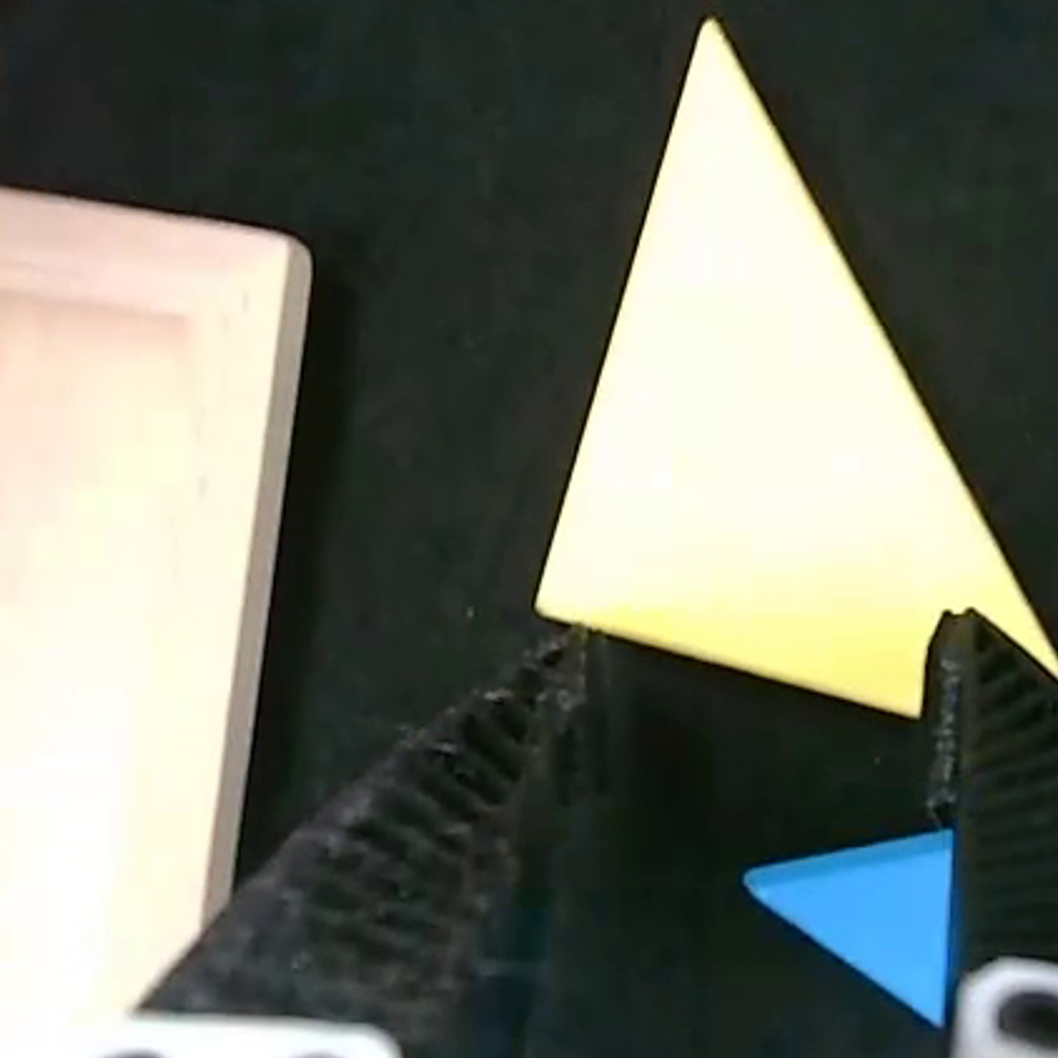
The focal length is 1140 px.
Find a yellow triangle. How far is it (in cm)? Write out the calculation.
Pixel: (775, 427)
Edges: (555, 531), (892, 349)
Apparent span = sqrt((892 - 555)^2 + (531 - 349)^2) = 383 px
True span ≈ 4.6 cm
Depth = focal length * true span / apparent span = 1140 * 4.6 / 383 = 13.7 cm
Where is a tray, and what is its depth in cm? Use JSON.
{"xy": [61, 555], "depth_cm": 13.2}
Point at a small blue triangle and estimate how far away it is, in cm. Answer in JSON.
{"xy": [876, 916], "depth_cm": 13.4}
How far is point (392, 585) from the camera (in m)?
0.135
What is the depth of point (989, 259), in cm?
14.0
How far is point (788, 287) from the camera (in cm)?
13.6
